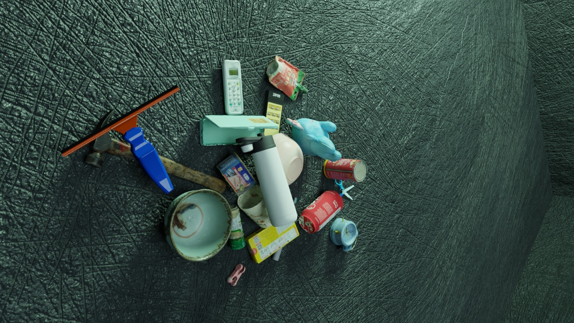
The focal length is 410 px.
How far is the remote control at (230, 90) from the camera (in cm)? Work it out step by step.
Edges: (230, 59), (235, 115)
True size across the line of sight ≈ 13.7 cm
Apparent size = √((235 - 230)² + (115 - 59)²) = 56 px
Distance = focal length · true size / apparent size = 410 · 13.7 / 56 = 100.3 cm
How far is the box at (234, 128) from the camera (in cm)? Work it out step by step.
Edges: (200, 130), (276, 130)
True size across the line of sight ≈ 18.8 cm
Apparent size = 276 - 200 = 76 px
Distance = focal length · true size / apparent size = 410 · 18.8 / 76 = 101.4 cm
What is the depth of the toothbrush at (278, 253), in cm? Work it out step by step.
Edges: (296, 197), (274, 260)
True size across the line of sight ≈ 19.2 cm
Apparent size = √((296 - 274)² + (260 - 197)²) = 67 px
Distance = focal length · true size / apparent size = 410 · 19.2 / 67 = 117.5 cm
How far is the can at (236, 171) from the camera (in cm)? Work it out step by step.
Edges: (225, 158), (247, 189)
True size across the line of sight ≈ 9.4 cm
Apparent size = √((247 - 225)² + (189 - 158)²) = 38 px
Distance = focal length · true size / apparent size = 410 · 9.4 / 38 = 101.4 cm
